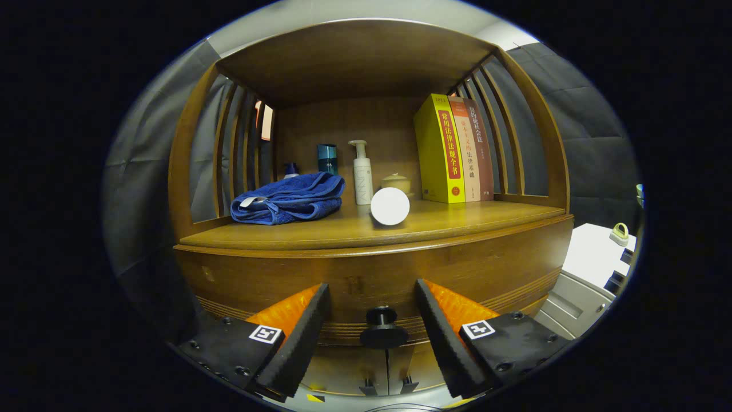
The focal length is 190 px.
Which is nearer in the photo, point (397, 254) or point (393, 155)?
point (397, 254)

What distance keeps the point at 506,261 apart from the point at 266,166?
1.929ft

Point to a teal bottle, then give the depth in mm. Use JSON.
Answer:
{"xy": [327, 158], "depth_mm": 496}

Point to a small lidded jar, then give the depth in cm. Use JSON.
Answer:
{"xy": [396, 182], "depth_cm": 48.3}

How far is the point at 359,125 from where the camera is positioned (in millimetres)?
529

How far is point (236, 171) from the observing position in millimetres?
333

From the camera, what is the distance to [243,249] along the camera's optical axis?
0.536 feet

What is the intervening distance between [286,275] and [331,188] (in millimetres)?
217

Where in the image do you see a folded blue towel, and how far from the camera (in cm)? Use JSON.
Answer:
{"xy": [289, 199], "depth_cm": 28.3}

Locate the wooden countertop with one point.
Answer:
[457, 220]

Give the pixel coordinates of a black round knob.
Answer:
[382,327]

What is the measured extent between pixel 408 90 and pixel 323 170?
422 millimetres

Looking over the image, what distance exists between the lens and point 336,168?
0.52 m

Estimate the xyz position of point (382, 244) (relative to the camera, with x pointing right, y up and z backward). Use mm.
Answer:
(10, -31, -166)

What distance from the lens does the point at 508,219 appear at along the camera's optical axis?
0.569 feet

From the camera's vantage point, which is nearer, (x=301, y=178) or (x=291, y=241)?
(x=291, y=241)

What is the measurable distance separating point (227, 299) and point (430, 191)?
0.51m

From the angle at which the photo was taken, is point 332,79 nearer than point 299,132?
Yes

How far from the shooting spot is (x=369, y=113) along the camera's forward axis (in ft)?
1.71

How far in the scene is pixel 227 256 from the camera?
153 mm

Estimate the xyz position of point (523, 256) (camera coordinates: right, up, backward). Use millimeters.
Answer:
(180, -58, -161)

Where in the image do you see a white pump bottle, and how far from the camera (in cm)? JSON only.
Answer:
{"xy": [362, 174], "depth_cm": 51.4}

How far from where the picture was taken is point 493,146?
13.90 inches
